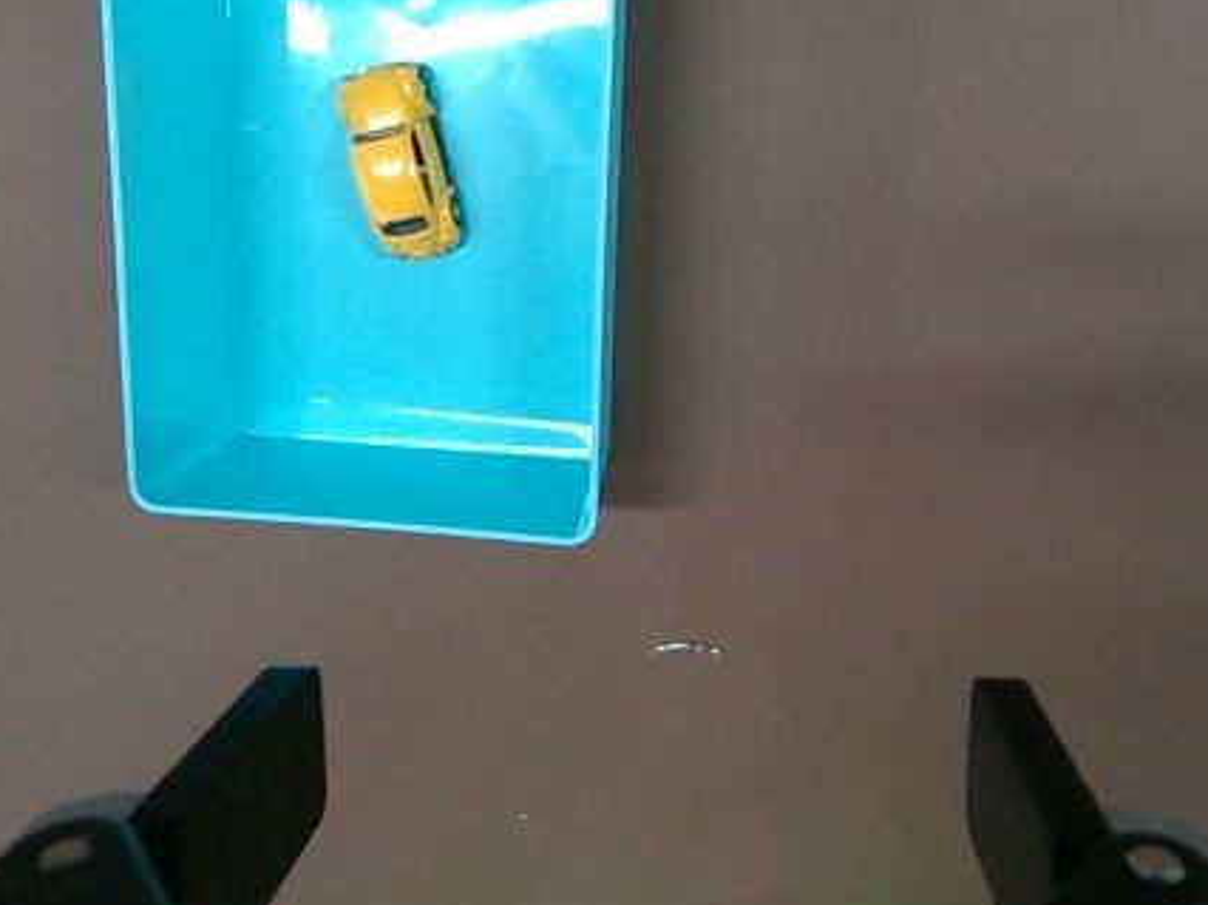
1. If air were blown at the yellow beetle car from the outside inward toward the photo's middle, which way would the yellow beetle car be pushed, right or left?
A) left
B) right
B
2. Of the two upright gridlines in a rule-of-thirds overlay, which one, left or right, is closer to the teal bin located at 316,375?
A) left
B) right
A
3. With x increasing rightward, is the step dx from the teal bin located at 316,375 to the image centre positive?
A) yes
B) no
A
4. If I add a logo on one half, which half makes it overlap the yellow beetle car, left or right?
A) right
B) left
B
